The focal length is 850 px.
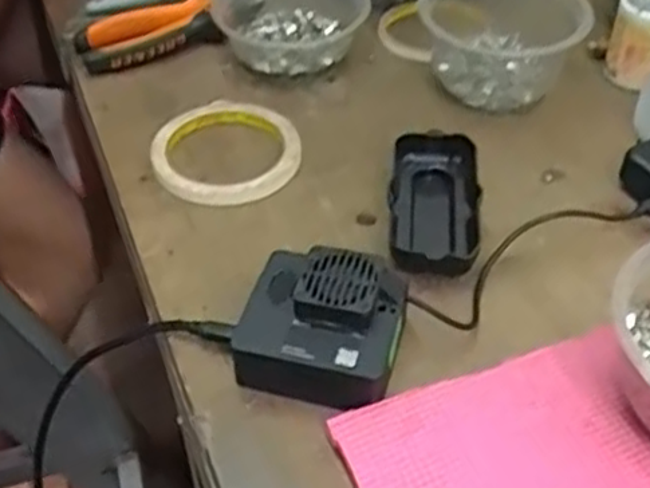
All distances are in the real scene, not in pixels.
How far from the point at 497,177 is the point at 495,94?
92mm

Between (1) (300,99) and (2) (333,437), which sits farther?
(1) (300,99)

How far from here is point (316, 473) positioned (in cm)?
40.4

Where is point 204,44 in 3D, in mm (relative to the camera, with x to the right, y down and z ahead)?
(-92, -152, 649)

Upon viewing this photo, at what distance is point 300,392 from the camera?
422 mm

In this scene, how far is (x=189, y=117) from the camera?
1.909ft

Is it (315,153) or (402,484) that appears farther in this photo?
(315,153)

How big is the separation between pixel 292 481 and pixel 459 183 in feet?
0.739

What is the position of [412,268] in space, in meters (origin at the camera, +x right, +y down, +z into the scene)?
(0.050, 0.014, 0.487)

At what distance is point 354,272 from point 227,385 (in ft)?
0.289

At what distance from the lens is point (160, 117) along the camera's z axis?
57.8 centimetres

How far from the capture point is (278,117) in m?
0.590

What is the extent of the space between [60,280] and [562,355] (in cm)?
60.8

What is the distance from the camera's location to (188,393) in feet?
1.434

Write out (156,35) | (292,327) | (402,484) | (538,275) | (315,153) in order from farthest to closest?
1. (156,35)
2. (315,153)
3. (538,275)
4. (292,327)
5. (402,484)

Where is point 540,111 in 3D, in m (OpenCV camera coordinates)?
(0.153, -0.094, 0.607)

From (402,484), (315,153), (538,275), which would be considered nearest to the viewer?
(402,484)

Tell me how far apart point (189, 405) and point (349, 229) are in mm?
156

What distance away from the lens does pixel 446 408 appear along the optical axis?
41.4 cm

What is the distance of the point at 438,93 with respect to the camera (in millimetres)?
628

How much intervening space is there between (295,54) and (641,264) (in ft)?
1.037

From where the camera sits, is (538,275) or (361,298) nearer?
(361,298)

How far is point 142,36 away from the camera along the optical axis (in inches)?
24.74
